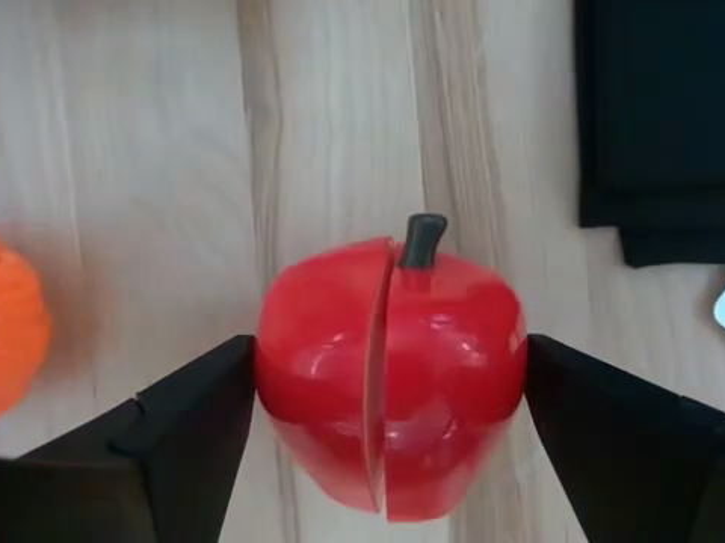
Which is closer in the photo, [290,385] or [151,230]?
[290,385]

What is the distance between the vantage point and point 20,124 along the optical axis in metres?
0.124

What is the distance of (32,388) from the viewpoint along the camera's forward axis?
0.412ft

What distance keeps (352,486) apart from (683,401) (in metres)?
0.058

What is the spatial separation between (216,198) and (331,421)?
0.071 metres

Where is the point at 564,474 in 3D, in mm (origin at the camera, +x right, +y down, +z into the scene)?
(38, 38, 91)

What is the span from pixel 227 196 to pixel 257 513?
0.287 feet

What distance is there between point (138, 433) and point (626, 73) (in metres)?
0.142

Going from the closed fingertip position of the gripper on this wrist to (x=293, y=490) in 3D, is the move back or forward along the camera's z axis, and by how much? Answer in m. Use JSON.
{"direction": "forward", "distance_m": 0.024}

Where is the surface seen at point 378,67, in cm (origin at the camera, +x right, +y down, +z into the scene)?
(0.4, -5.6, 13.5)

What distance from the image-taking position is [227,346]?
0.098m

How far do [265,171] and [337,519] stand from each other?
9.9 cm

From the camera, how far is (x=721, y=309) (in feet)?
0.475

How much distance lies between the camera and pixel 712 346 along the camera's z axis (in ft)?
0.481

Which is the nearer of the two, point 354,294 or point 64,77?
point 354,294

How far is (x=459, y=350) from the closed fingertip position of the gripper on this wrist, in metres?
0.025

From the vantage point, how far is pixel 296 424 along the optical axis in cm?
9.2

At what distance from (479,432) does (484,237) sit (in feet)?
0.208

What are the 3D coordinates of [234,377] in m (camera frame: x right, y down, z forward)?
(-0.023, 0.019, 0.089)

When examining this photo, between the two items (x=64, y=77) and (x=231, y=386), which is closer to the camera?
(x=231, y=386)

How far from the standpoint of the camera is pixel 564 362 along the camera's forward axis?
0.091 m

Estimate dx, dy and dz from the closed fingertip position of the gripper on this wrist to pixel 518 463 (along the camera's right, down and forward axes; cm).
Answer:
(3.8, 3.5, 3.1)

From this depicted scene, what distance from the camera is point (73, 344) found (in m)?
0.127

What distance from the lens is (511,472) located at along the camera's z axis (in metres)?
0.141

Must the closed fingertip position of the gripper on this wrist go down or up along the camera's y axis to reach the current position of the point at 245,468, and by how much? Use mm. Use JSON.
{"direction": "down", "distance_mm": 34}
